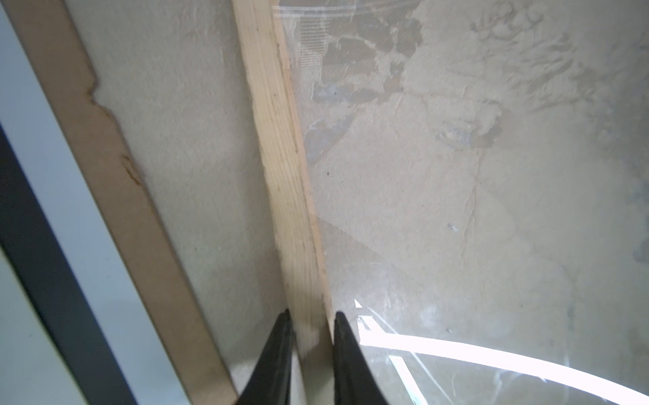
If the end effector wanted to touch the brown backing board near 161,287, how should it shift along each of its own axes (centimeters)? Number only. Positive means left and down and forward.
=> [6.2, -1.4, 0.7]
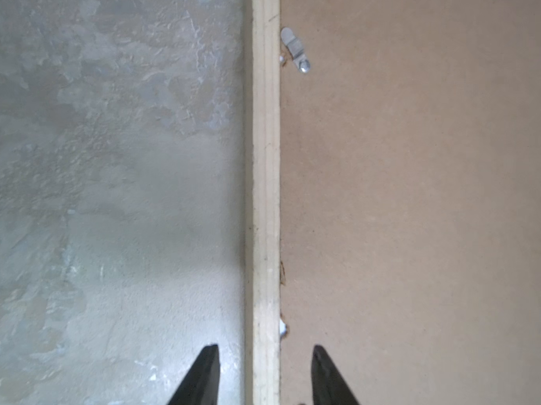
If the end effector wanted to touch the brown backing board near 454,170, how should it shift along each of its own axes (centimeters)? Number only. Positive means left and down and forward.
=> [-13.5, -2.9, 11.3]
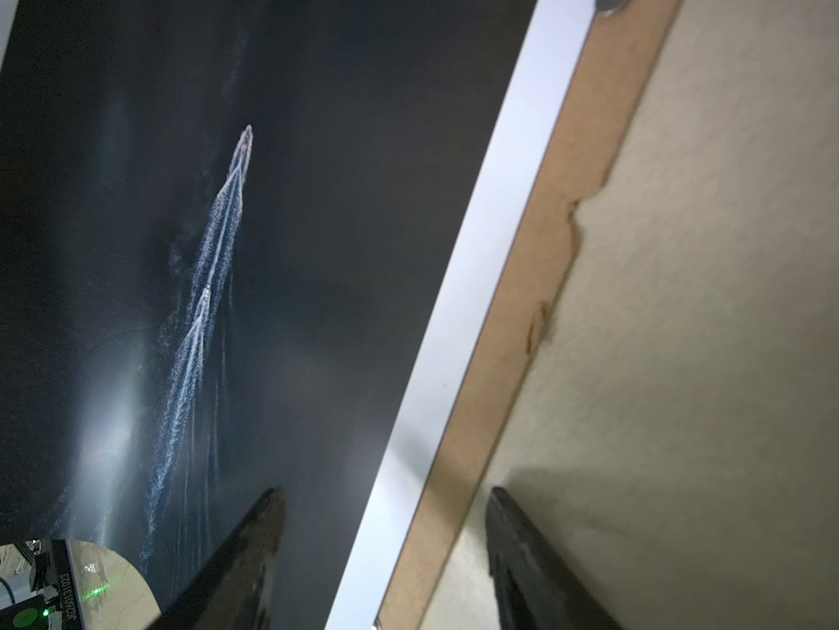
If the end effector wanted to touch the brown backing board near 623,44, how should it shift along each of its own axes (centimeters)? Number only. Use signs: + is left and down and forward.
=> [-5.9, -10.3, 4.2]
